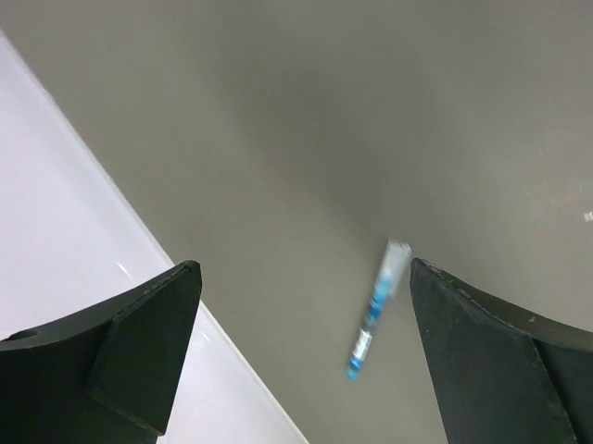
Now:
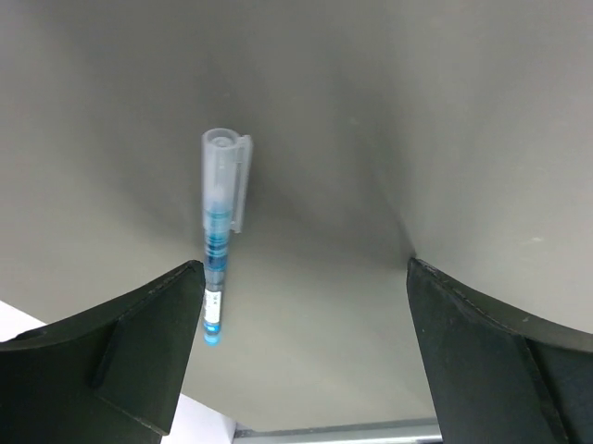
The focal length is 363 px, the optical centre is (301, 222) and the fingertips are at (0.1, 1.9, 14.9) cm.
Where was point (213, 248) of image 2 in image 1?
[376, 303]
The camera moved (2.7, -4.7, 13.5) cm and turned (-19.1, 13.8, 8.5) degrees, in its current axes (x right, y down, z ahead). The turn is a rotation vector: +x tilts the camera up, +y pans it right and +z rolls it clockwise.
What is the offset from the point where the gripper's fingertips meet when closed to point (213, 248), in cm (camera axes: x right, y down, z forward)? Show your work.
In image 1: (376, 303)
Lens distortion: small
With the camera's turn undone = (376, 303) rotated by (19.1, -13.8, -8.5) degrees = (288, 175)
Disparity in x = 288 - 213 = 75 px
Pixels from centre = 288 - 301 = -13 px
Depth = (focal length * move right - pixels from centre * move ahead) / disparity = (363 * 2.7 - (-13) * 13.5) / 75 = (980.1 - (-175.5)) / 75 = 1155.6 / 75 = 15.4 cm
Right of the camera = (x - centre x) * depth / focal length = (213 - 301) * 15.4 / 363 = -3.7 cm
Down from the camera = (y - centre y) * depth / focal length = (248 - 222) * 15.4 / 363 = 1.1 cm
From the fingertips = (right, down, depth) - fingertips = (-3.7, 1.1, 15.4) - (0.1, 1.9, 14.9) = (-3.8, -0.8, 0.5) cm
If I closed now, would that point be between the fingertips? maybe
